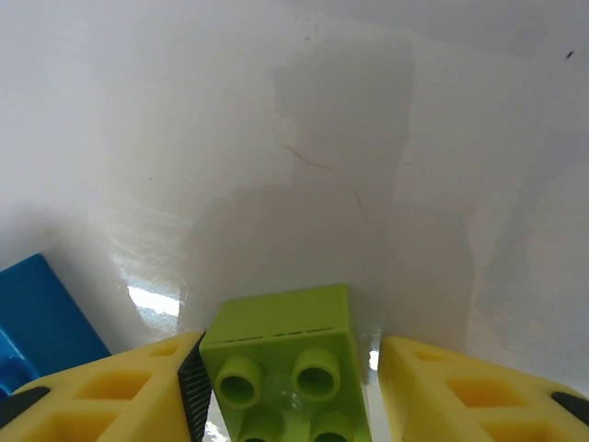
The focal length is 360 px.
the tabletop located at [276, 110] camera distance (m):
0.076
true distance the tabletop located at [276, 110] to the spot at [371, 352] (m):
0.063
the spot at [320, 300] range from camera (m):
0.082
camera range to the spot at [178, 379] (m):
0.070
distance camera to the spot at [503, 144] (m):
0.073
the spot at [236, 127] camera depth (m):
0.078
